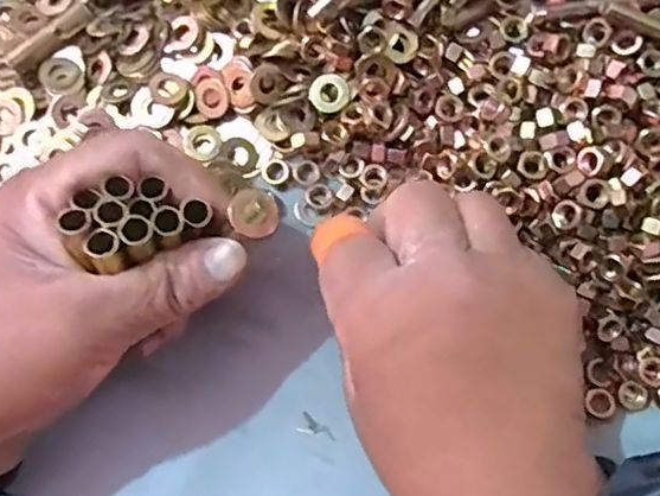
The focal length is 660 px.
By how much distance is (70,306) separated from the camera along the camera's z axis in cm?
20.6

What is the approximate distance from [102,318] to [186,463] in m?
0.092

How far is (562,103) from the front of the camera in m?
0.266

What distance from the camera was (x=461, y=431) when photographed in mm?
200

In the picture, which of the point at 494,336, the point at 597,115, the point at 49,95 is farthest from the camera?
the point at 49,95

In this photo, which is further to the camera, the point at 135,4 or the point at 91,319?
the point at 135,4

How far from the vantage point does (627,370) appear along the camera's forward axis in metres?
0.262

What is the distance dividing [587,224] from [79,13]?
24.2cm

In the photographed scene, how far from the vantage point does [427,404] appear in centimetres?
20.2

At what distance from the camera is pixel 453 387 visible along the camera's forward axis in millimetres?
201

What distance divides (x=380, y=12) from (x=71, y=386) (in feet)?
0.612

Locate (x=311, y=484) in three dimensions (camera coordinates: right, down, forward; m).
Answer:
(-0.007, 0.095, 0.266)

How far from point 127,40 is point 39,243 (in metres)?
0.127

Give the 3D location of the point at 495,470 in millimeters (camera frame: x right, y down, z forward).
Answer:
(51, 68, 198)

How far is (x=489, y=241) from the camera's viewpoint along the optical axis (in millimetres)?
226

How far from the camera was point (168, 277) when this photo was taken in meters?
0.221

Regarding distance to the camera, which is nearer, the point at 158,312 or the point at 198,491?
the point at 158,312

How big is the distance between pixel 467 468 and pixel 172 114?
19.1 cm

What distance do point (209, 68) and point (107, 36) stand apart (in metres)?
0.052

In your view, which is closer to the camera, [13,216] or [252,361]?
[13,216]

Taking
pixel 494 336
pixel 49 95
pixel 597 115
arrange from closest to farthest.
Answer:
1. pixel 494 336
2. pixel 597 115
3. pixel 49 95

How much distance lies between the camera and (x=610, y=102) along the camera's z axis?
267mm

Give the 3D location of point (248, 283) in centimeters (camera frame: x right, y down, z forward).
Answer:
(-3.5, 1.5, 28.9)
